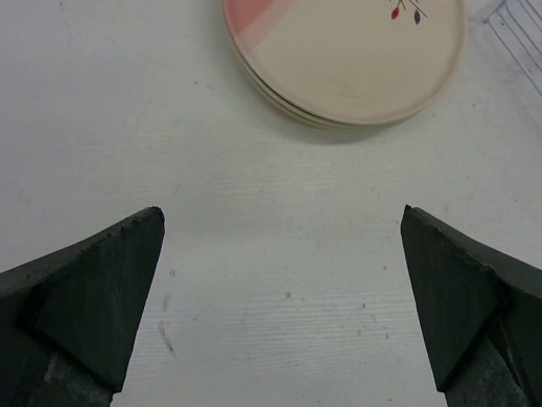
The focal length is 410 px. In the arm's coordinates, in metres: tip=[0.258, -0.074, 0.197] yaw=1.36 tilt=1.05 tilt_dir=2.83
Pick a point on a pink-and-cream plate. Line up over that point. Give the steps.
Pink-and-cream plate: at (344, 8)
Going straight down, the gripper lands at: (245, 245)
Error right in the picture: about 0.070 m
Error up in the picture: about 0.188 m
Picture right, in the arm's axes = (cos(yaw), sin(yaw)) = (cos(1.36), sin(1.36)) = (0.209, 0.978)
Picture up, in the arm's axes = (-sin(yaw), cos(yaw)) = (-0.978, 0.209)
Move = error right * picture right + error up * picture up = 0.070 * (0.209, 0.978) + 0.188 * (-0.978, 0.209) = (-0.169, 0.108) m
New position = tip + move = (0.258, -0.074) + (-0.169, 0.108) = (0.089, 0.034) m
Distance to move = sqrt((-0.169)^2 + 0.108^2) = 0.201 m
Already lined up (within 0.02 m)? 0.201 >= 0.02, so no
